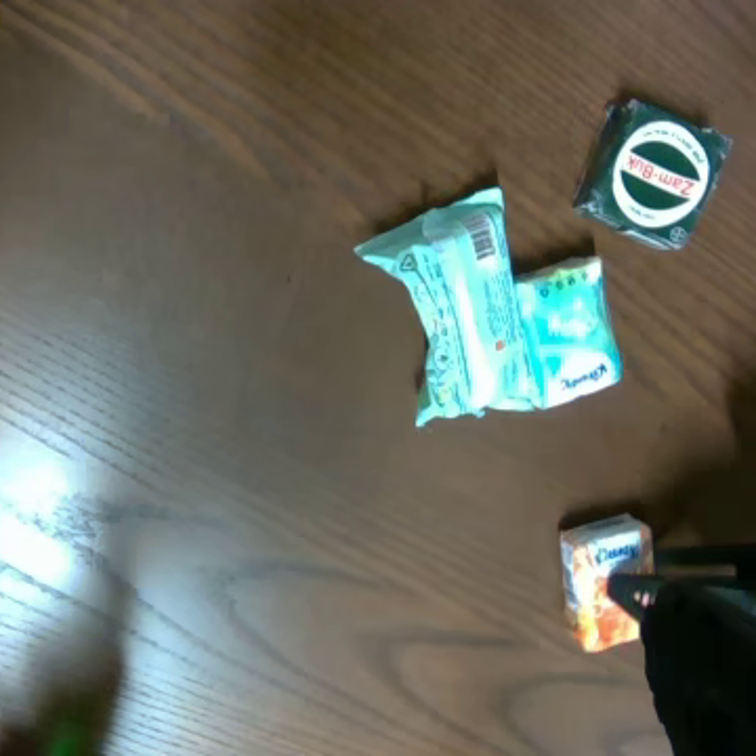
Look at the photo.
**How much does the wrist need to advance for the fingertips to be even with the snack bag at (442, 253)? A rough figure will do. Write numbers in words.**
twenty-seven centimetres

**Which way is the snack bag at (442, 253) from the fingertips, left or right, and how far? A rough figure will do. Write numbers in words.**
seven centimetres right

